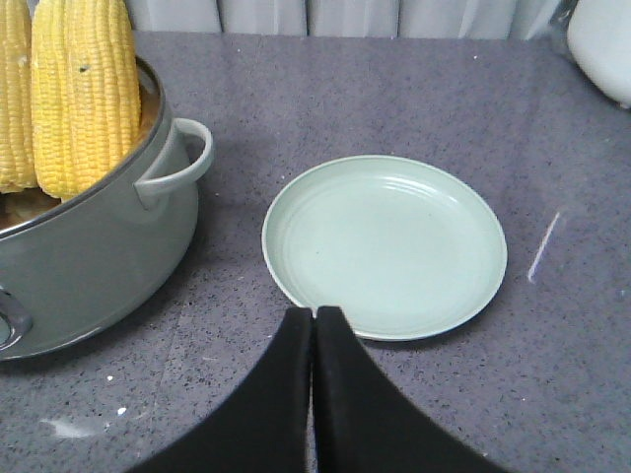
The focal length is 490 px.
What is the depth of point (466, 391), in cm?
33.5
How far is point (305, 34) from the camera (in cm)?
69.8
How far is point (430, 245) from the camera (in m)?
0.412
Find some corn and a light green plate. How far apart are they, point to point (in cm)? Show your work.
Corn: at (86, 94), depth ≈ 33.3 cm
Light green plate: at (386, 238), depth ≈ 41.9 cm
Offset in the image plane ≈ 23.7 cm
Depth offset = 41.9 - 33.3 = 8.6 cm
Total distance = √(offset in the image plane² + depth offset²) = √(23.7² + 8.6²) = 25.2 cm
